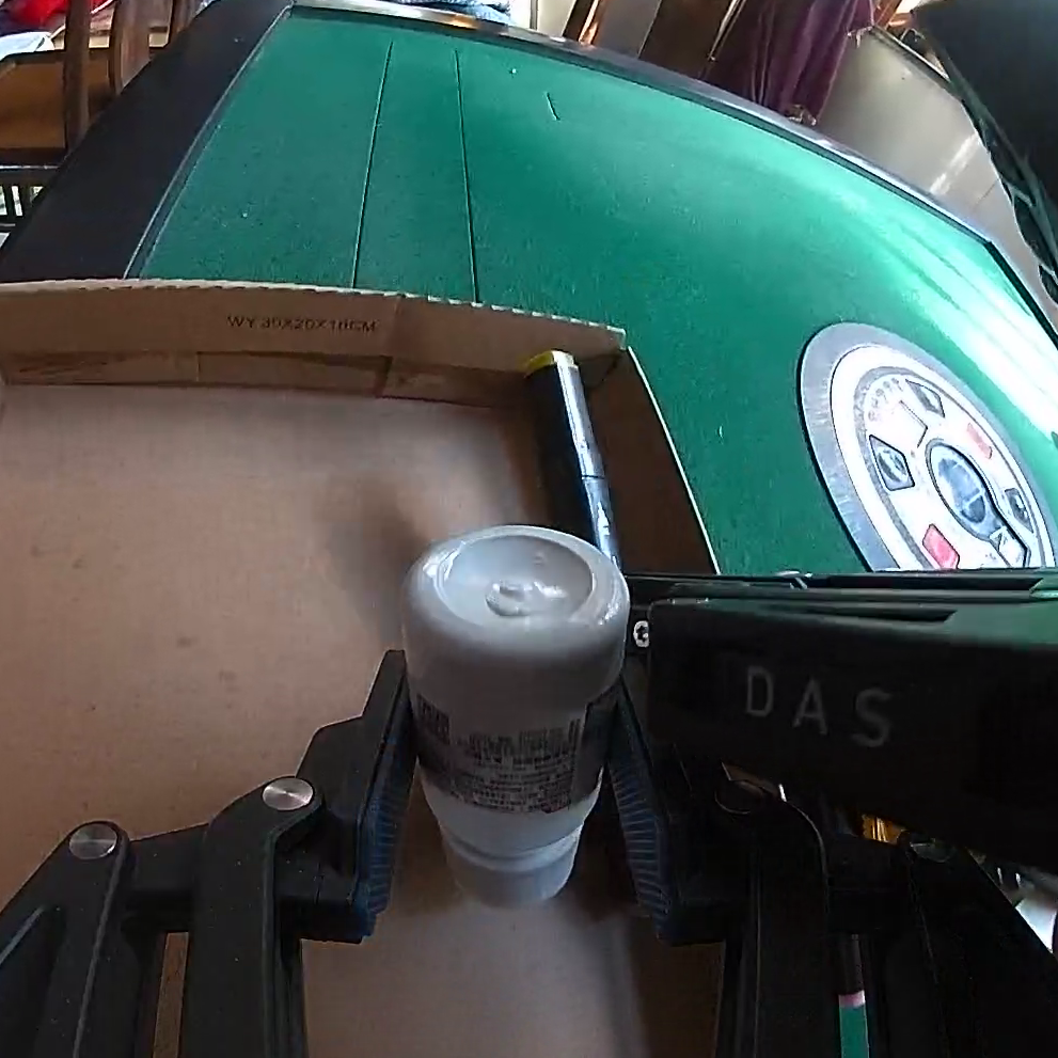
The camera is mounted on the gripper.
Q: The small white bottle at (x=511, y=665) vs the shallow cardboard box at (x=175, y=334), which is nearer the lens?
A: the small white bottle
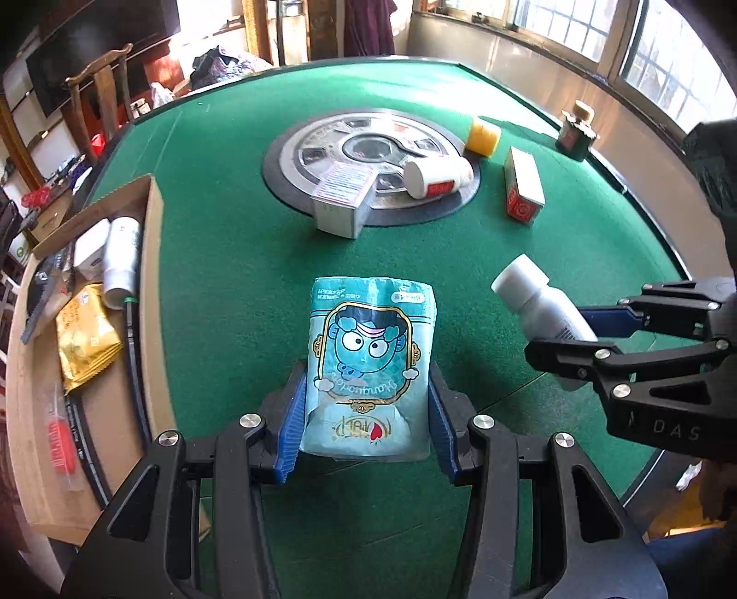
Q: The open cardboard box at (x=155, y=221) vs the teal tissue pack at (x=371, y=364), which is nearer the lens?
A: the teal tissue pack
